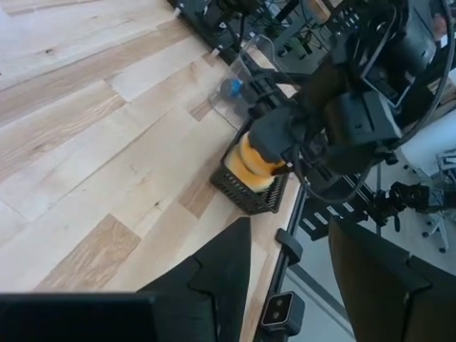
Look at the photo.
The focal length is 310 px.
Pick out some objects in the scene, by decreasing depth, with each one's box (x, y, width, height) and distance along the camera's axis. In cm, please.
black plastic basket: [210, 121, 78, 95]; 45.3 cm
yellow object: [224, 146, 51, 46]; 42.7 cm
small black camera: [260, 292, 45, 44]; 38.0 cm

